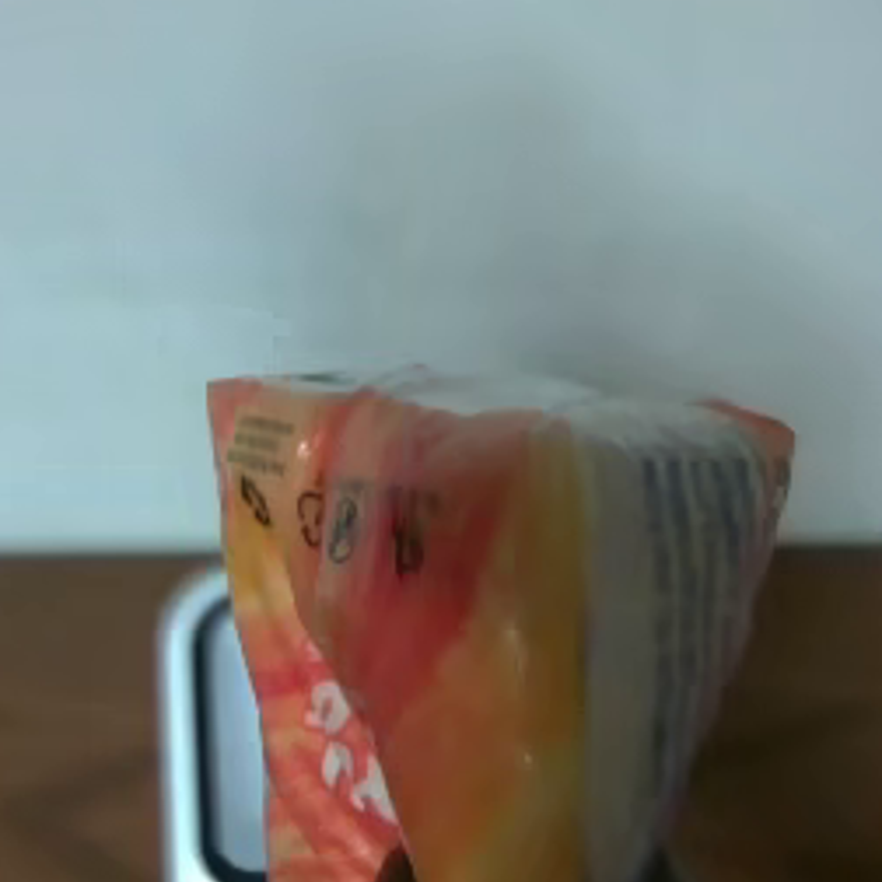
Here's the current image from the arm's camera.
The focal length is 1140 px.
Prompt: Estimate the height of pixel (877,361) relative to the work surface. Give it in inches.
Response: 4.6 in.

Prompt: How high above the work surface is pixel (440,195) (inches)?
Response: 7.1 in.

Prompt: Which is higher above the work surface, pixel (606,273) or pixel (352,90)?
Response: Pixel (352,90).

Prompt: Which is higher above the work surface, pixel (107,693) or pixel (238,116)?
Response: Pixel (238,116).

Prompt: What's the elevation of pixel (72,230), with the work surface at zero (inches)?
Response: 6.7 in.

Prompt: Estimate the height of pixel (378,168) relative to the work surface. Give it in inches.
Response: 7.4 in.

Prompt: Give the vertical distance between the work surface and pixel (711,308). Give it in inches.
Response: 5.5 in.

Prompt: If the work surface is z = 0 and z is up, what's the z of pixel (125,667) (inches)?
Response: 0.0 in.

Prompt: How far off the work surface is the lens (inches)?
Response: 15.0 in.

